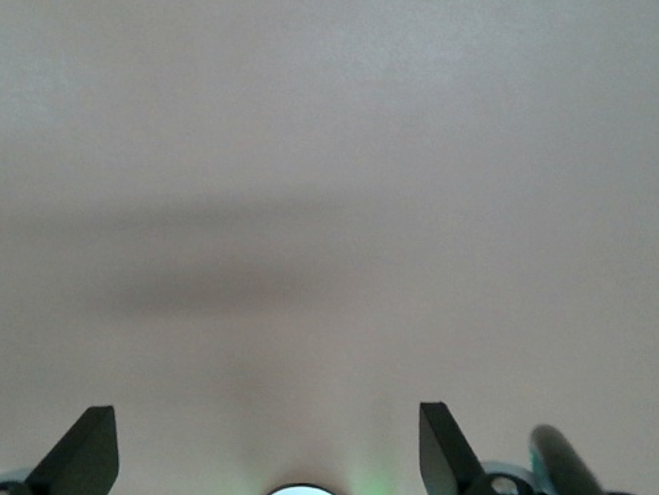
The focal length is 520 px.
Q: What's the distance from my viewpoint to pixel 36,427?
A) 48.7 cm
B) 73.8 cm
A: B)
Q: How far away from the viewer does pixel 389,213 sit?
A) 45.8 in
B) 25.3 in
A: B)
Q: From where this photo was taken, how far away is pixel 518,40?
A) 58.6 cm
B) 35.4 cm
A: A)
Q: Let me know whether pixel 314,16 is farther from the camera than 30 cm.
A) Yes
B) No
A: A)
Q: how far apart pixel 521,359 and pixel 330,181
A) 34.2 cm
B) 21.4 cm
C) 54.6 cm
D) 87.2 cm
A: A)
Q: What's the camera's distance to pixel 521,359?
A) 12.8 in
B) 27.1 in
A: B)
